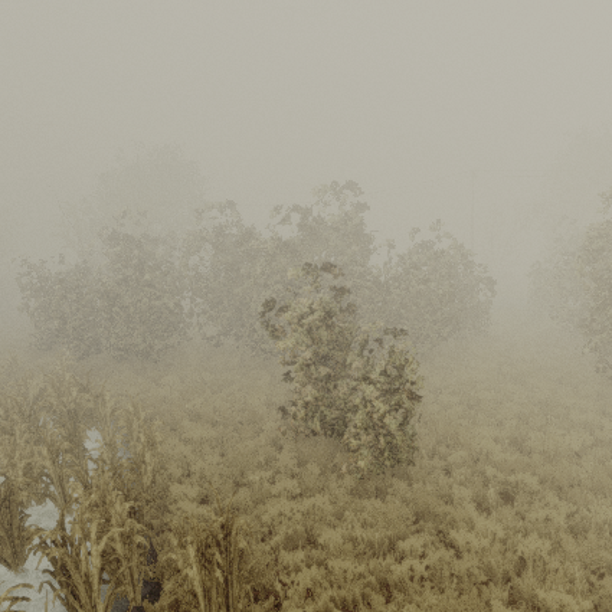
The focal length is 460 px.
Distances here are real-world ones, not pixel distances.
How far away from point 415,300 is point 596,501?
38.2 ft

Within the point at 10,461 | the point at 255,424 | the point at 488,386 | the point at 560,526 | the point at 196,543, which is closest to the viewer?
the point at 196,543

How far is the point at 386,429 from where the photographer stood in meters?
8.80

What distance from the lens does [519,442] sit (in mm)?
10951

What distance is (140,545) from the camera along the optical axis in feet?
24.8

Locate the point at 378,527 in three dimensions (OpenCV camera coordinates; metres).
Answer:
(1.24, 3.76, 7.71)

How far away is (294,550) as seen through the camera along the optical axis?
7120 millimetres

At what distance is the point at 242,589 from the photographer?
19.5 ft

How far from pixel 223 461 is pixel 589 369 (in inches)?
513

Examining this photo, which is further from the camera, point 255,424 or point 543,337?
point 543,337

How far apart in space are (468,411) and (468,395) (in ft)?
4.71

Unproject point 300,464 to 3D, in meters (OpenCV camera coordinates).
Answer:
(-0.10, 3.74, 10.83)

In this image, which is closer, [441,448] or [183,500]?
[183,500]

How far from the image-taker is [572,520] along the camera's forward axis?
7.76 metres

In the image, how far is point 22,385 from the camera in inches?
586

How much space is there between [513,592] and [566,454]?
15.0 feet

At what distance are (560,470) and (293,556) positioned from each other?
5384 mm

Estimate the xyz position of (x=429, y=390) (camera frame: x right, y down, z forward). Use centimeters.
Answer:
(429, 295, 1553)

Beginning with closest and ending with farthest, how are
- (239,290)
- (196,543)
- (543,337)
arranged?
1. (196,543)
2. (239,290)
3. (543,337)

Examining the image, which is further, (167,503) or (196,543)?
(167,503)

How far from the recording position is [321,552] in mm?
7356

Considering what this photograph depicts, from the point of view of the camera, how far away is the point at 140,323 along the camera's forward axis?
20.3 meters
